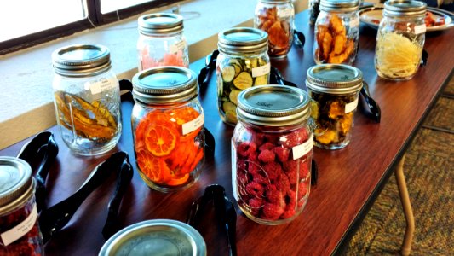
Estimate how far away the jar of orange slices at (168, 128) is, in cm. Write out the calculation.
Edges: (165, 66), (169, 191)
Physical size: about 19.9 cm
Size in the image = sqrt((169 - 165)^2 + (191 - 66)^2) = 125 px
Focal length: about 460 px
Distance = focal length * physical size / size in the image = 460 * 19.9 / 125 = 73.2 cm
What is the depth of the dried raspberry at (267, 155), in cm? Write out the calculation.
Edges: (257, 156), (275, 156)
Physical size: about 2.4 cm
Size in the image = 275 - 257 = 18 px
Distance = focal length * physical size / size in the image = 460 * 2.4 / 18 = 61.3 cm
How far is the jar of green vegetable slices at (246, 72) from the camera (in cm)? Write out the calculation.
Edges: (233, 27), (233, 125)
Physical size: about 19.7 cm
Size in the image = 125 - 27 = 98 px
Distance = focal length * physical size / size in the image = 460 * 19.7 / 98 = 92.5 cm
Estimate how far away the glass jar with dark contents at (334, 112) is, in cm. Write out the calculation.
Edges: (334, 63), (334, 149)
Physical size: about 16.1 cm
Size in the image = 149 - 63 = 86 px
Distance = focal length * physical size / size in the image = 460 * 16.1 / 86 = 86.1 cm
